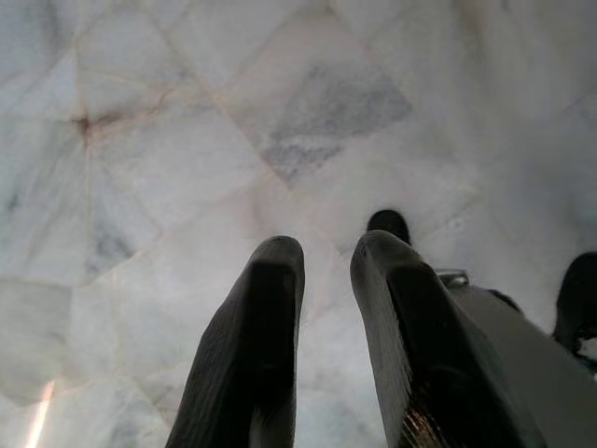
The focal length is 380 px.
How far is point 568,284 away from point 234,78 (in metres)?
0.67

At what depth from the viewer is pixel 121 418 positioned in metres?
0.78

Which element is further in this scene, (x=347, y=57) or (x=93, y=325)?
(x=93, y=325)

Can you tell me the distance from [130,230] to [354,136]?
46.2 centimetres

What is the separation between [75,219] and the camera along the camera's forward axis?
2.493 ft

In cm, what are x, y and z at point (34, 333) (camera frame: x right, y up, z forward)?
(-56.0, -24.0, 80.3)

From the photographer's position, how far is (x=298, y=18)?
68.1 centimetres

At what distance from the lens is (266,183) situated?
2.255ft

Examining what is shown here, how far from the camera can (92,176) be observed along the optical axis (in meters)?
0.75

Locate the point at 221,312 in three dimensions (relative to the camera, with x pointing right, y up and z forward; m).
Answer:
(-0.014, -0.016, 0.068)

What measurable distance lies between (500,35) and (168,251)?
27.55 inches

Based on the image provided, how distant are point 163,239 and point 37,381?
0.44m

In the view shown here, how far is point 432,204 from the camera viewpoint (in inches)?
25.43

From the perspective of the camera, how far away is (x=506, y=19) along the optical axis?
24.91 inches

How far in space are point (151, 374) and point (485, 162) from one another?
73.6cm

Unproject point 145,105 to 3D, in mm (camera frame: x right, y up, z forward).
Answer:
(-292, 217, 721)

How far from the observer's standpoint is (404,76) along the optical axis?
2.155 ft

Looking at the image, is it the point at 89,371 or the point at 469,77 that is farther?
the point at 89,371

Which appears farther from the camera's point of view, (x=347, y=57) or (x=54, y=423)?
(x=54, y=423)

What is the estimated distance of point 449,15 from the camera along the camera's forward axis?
646 mm

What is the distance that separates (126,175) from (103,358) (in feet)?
1.23
